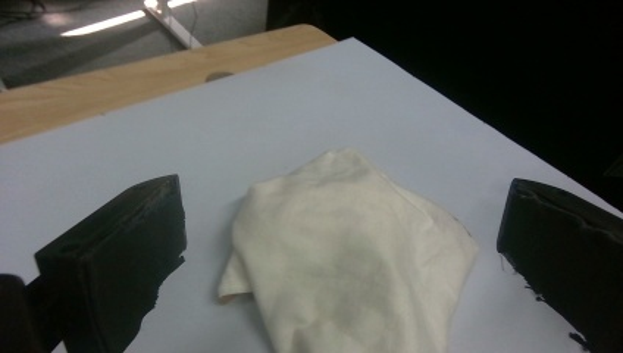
which one is more distant pixel (x=44, y=52) or the cloth @ (x=346, y=250)
=> pixel (x=44, y=52)
which one is more distant pixel (x=338, y=261) or pixel (x=59, y=122)
=> pixel (x=59, y=122)
which one is more distant pixel (x=382, y=88) or pixel (x=5, y=203)
=> pixel (x=382, y=88)
which one is more distant pixel (x=362, y=228) or pixel (x=375, y=116)
=> pixel (x=375, y=116)
how far is the cloth @ (x=346, y=250) from pixel (x=44, y=52) in real life
Use centimeters. Number only.
=> 158.0
How far is pixel (x=375, y=116) away from pixel (x=338, y=261) (centimeters)? Number only.
=> 23.8
